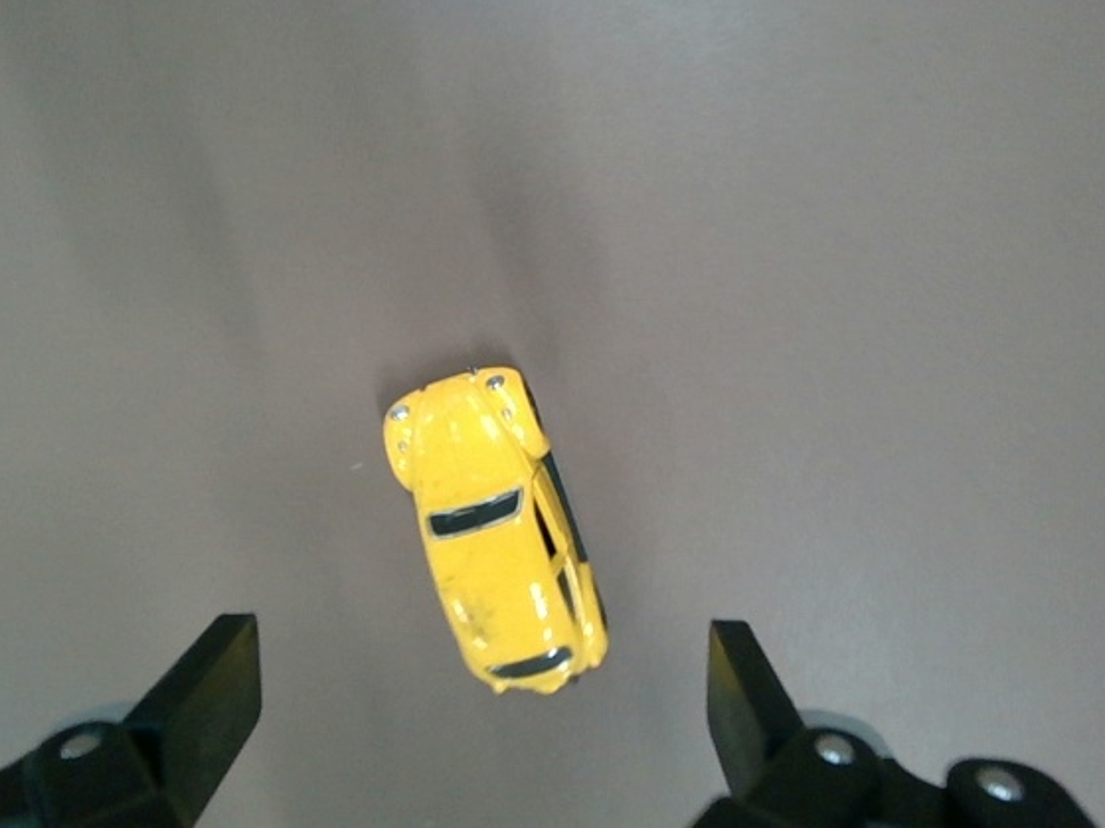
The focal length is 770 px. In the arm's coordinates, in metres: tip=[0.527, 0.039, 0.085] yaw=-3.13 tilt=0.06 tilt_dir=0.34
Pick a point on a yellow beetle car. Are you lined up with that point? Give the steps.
Yellow beetle car: pixel (493, 524)
Spot straight below the gripper: (511, 543)
Error right in the image: about -0.005 m
Error up in the image: about 0.005 m
Image right, in the arm's axes = (cos(yaw), sin(yaw)) = (cos(-3.13), sin(-3.13)) = (-1.000, -0.012)
Image up, in the arm's axes = (-sin(yaw), cos(yaw)) = (0.012, -1.000)
Move = error right * image right + error up * image up = -0.005 * (-1.000, -0.012) + 0.005 * (0.012, -1.000) = (0.005, -0.005) m
New position = tip + move = (0.527, 0.039) + (0.005, -0.005) = (0.532, 0.034) m
Length of the move = sqrt(0.005^2 + (-0.005)^2) = 0.007 m
Lined up (within 0.02 m)? 0.007 < 0.02, so yes
